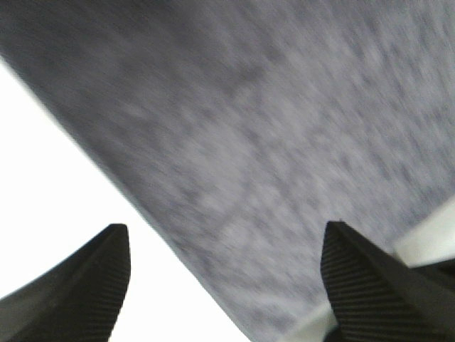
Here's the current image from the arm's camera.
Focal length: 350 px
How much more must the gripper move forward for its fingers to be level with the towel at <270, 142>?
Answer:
About 14.8 cm along the axis.
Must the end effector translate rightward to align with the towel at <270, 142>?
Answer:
yes
